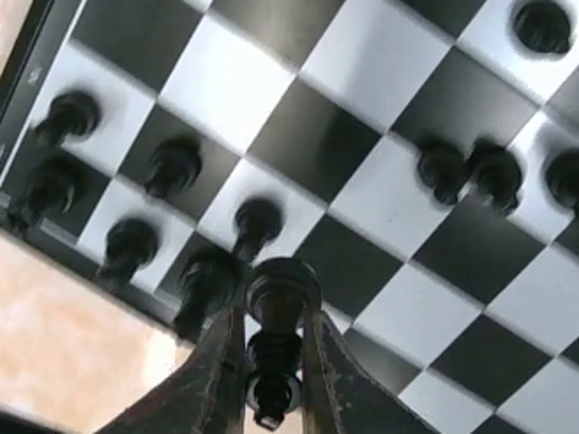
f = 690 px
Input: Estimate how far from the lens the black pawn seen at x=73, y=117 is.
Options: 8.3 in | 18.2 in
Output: 8.3 in
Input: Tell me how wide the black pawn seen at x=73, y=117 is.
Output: 0.5 in
